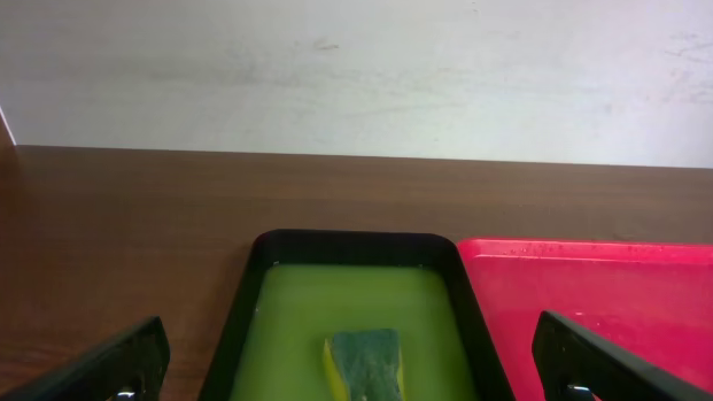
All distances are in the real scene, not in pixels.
* **direct distance the point at (154, 347)–the point at (229, 41):** 55.1 cm.
* **camera range gap the point at (263, 179) over the point at (148, 224):** 11.3 cm.
* **the point at (475, 128) ↔ the point at (691, 110) distance:** 33.2 cm.
